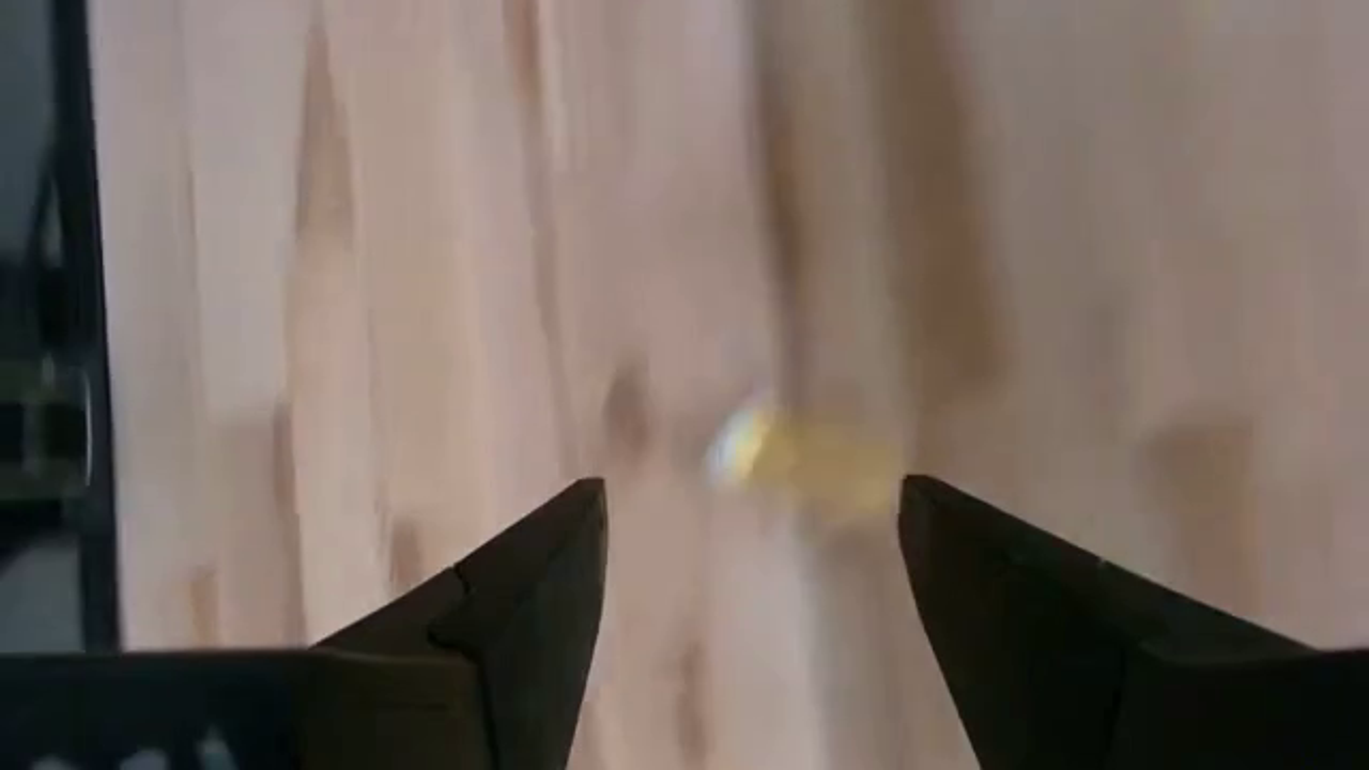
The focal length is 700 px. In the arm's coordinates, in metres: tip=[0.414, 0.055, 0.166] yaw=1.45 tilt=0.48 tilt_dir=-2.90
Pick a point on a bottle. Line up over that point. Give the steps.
Bottle: pixel (803, 454)
Going straight down, the gripper lands at: (804, 470)
Offset right in the picture ≈ 0.000 m
Offset up in the picture ≈ 0.006 m
Picture right, in the arm's axes = (cos(yaw), sin(yaw)) = (cos(1.45), sin(1.45)) = (0.121, 0.993)
Picture up, in the arm's axes = (-sin(yaw), cos(yaw)) = (-0.993, 0.121)
Move = offset right * picture right + offset up * picture up = 0.000 * (0.121, 0.993) + 0.006 * (-0.993, 0.121) = (-0.006, 0.001) m
Goal = tip + move = (0.414, 0.055) + (-0.006, 0.001) = (0.408, 0.056) m
Distance to move = sqrt((-0.006)^2 + 0.001^2) = 0.006 m
Lined up to begin with (within 0.02 m)? 0.006 < 0.02, so yes
